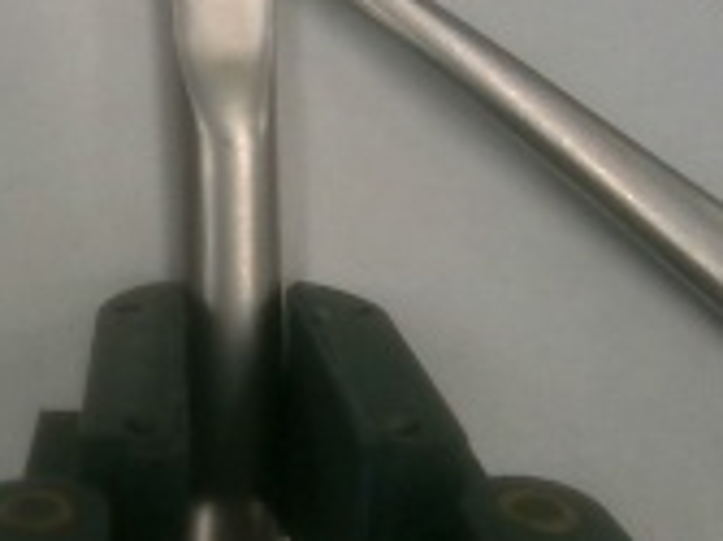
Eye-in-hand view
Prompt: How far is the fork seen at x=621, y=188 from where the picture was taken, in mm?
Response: 115 mm

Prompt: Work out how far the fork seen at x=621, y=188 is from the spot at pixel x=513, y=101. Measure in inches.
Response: 0.6 in

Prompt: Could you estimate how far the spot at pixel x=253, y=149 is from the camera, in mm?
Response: 96 mm

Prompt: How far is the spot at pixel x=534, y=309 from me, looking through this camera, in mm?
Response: 116 mm

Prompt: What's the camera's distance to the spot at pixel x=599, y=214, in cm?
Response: 11.6 cm

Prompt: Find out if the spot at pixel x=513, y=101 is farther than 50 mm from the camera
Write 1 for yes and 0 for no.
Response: 1

